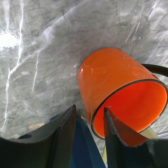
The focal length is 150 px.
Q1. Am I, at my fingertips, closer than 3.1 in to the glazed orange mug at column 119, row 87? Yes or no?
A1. yes

